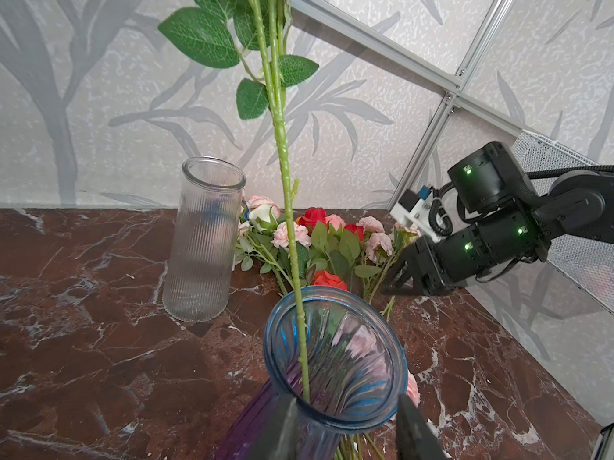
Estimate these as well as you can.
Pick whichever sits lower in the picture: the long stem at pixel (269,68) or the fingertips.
The fingertips are lower in the picture.
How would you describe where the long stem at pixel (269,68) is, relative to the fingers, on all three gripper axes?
Move the gripper 4.2 cm to the left, 9.6 cm up and 13.9 cm forward.
